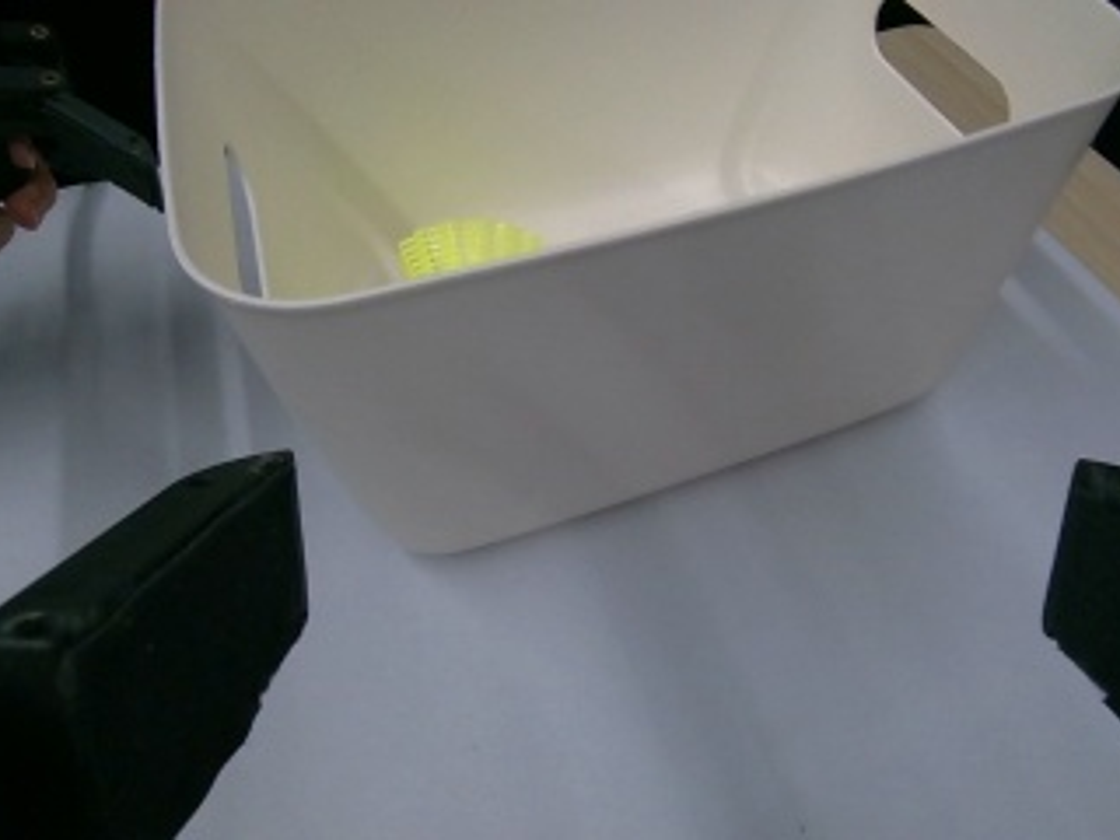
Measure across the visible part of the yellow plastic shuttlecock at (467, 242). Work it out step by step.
Physical size: about 4.9 cm
Endpoints: (399, 257), (522, 230)
Size in pixels = sqrt((522 - 399)^2 + (257 - 230)^2) = 126 px
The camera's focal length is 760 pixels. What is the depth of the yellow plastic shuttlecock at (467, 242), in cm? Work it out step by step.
Depth = focal length * physical size / size in pixels = 760 * 4.9 / 126 = 29.6 cm
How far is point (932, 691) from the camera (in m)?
0.253
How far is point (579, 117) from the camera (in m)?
0.347
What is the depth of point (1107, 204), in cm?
42.3
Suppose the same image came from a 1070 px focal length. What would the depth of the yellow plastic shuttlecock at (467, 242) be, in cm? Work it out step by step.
Depth = focal length * physical size / size in pixels = 1070 * 4.9 / 126 = 41.6 cm
